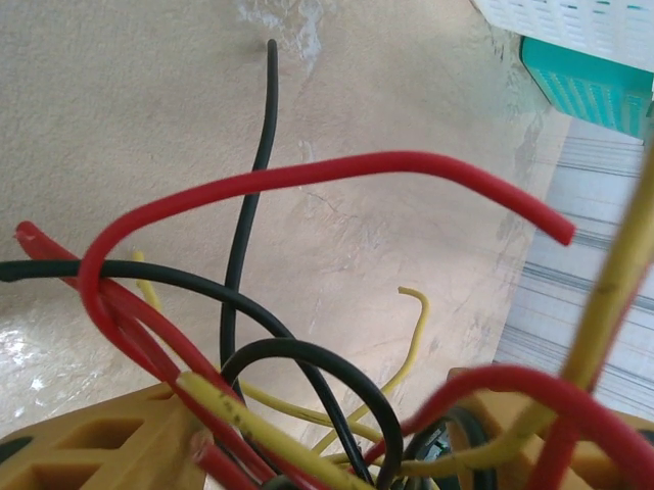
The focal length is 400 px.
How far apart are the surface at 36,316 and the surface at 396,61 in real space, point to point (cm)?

I get 18.1 centimeters.

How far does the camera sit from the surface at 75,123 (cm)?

About 9.7 centimeters.

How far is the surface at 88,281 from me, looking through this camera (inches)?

That's 3.0 inches.

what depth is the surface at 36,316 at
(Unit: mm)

The depth is 103 millimeters.

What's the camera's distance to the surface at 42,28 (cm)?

Roughly 8.7 centimeters from the viewpoint.

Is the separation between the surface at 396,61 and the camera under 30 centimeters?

Yes

